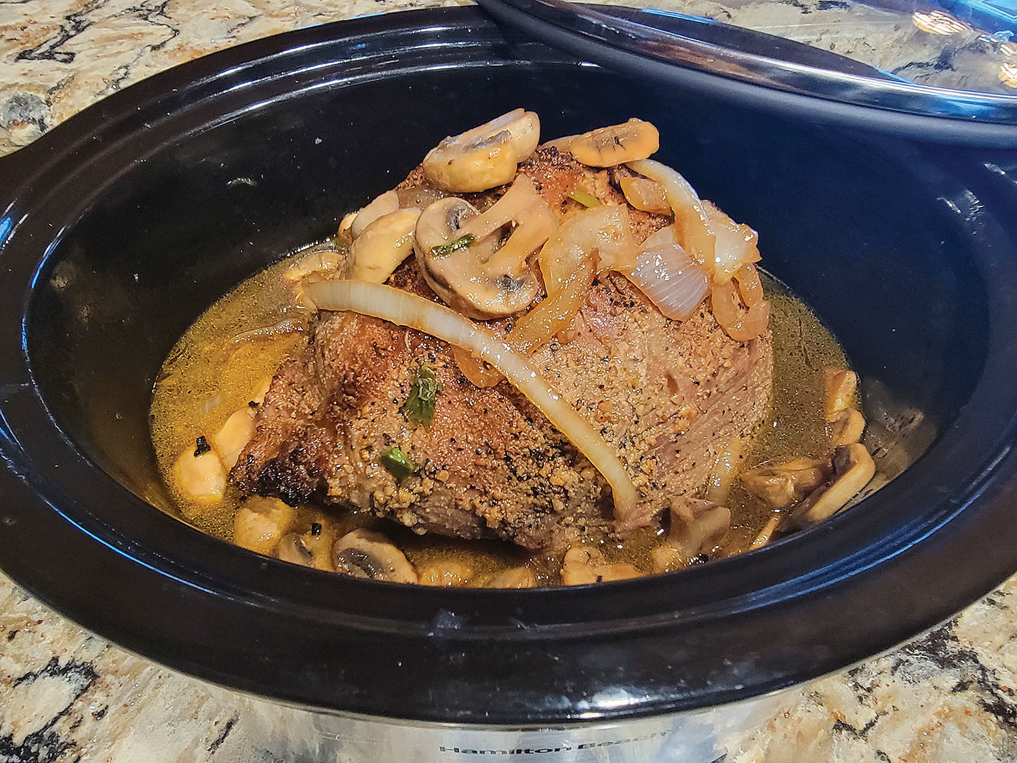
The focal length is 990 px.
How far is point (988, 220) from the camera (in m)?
0.30
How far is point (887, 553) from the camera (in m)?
0.23
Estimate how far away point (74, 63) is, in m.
0.44
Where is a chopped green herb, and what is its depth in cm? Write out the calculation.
Location: (422, 397)
Edge pixels: (414, 425), (430, 365)
Span in pixels = sqrt((430 - 414)^2 + (425 - 365)^2) = 62 px
Real span: about 1.8 cm
Distance from the camera = focal length * real span / span in pixels = 990 * 1.8 / 62 = 28.7 cm
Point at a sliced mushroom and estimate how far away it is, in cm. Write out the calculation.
Location: (480, 253)
Edge pixels: (431, 288), (546, 207)
Span in pixels = sqrt((546 - 431)^2 + (288 - 207)^2) = 141 px
Real span: about 4.1 cm
Distance from the camera = focal length * real span / span in pixels = 990 * 4.1 / 141 = 28.8 cm
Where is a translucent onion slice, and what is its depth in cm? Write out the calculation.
Location: (484, 351)
Edge pixels: (319, 281), (634, 485)
Span in pixels = sqrt((634 - 319)^2 + (485 - 281)^2) = 375 px
Real span: about 10.9 cm
Distance from the camera = focal length * real span / span in pixels = 990 * 10.9 / 375 = 28.8 cm
